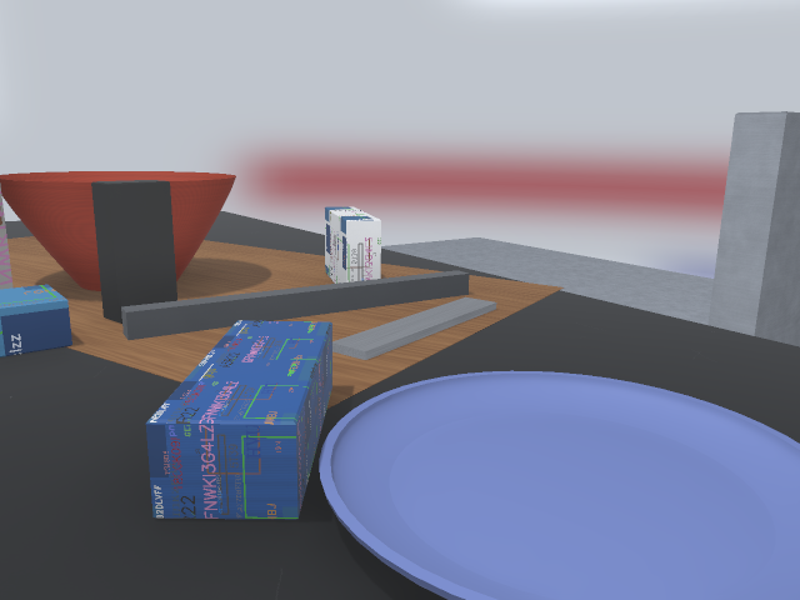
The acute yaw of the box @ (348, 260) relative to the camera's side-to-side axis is 75°.
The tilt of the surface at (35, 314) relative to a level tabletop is 90°.
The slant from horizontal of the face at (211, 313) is 90°.
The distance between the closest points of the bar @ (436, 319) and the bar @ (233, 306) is 2 centimetres.
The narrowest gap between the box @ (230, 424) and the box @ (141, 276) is 14 centimetres.
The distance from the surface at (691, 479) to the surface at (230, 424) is 15 centimetres.
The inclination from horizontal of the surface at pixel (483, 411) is 11°.
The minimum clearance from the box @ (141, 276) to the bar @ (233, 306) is 2 centimetres.
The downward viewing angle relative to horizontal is 13°.
